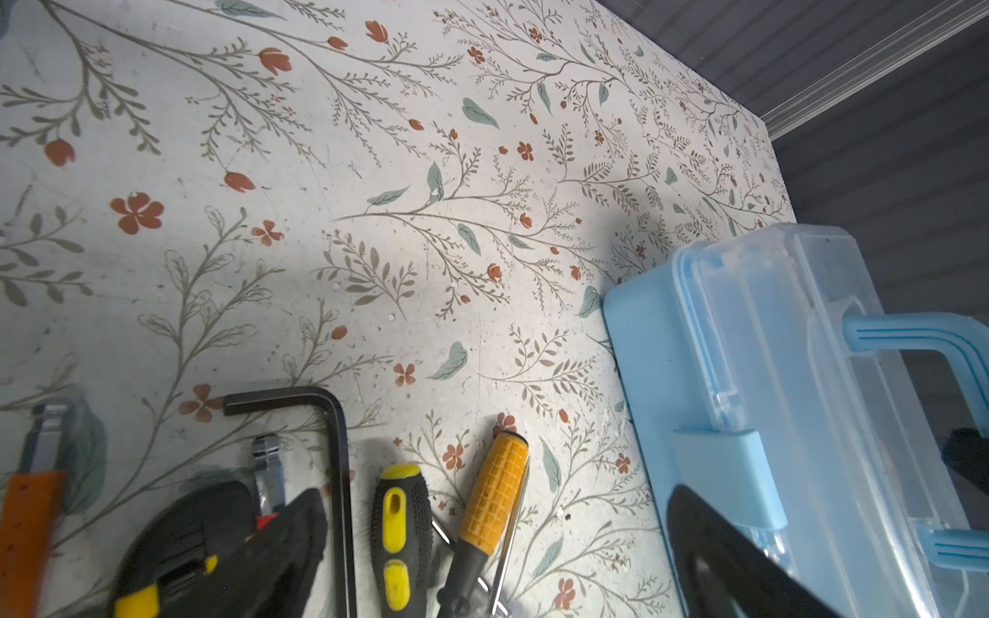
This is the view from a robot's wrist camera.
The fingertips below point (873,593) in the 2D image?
no

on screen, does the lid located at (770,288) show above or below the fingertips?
above

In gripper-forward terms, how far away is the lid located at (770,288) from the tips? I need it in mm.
approx. 118 mm

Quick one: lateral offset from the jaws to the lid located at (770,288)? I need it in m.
0.159 m right

